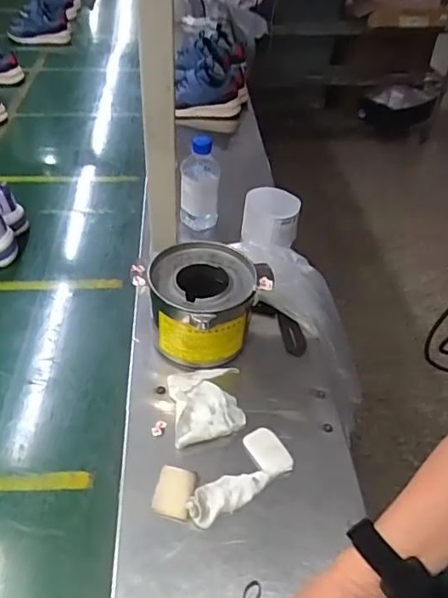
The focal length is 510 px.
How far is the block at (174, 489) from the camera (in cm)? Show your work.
Edge pixels: (180, 467), (167, 517)
Actual size ≈ 5.5 cm
Apparent size = sqrt((180 - 167)^2 + (517 - 467)^2) = 52 px
Distance = focal length * actual size / apparent size = 510 * 5.5 / 52 = 53.9 cm
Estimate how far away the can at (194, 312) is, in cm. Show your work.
Edge pixels: (201, 241), (201, 368)
Actual size ≈ 17.4 cm
Apparent size = 368 - 241 = 127 px
Distance = focal length * actual size / apparent size = 510 * 17.4 / 127 = 69.9 cm
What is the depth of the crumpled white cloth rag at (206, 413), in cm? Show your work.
Edge pixels: (202, 370), (211, 440)
Actual size ≈ 8.9 cm
Apparent size = sqrt((211 - 202)^2 + (440 - 370)^2) = 71 px
Distance = focal length * actual size / apparent size = 510 * 8.9 / 71 = 63.9 cm
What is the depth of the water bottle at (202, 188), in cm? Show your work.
Edge pixels: (200, 134), (200, 232)
Actual size ≈ 17.5 cm
Apparent size = 232 - 134 = 98 px
Distance = focal length * actual size / apparent size = 510 * 17.5 / 98 = 91.1 cm
